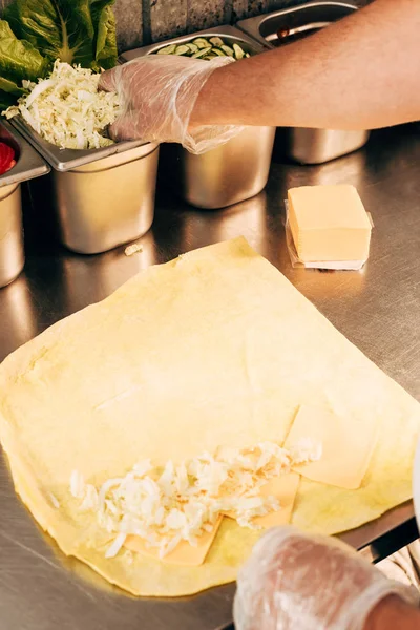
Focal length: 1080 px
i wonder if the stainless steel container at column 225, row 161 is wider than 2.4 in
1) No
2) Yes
2
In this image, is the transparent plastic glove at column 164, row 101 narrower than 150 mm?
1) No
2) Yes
2
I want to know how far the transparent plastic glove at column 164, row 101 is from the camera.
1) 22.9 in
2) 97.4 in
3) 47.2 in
3
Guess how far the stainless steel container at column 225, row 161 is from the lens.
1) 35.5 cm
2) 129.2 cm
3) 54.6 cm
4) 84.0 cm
2
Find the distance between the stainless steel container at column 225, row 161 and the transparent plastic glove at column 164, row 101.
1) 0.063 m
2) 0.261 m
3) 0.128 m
3
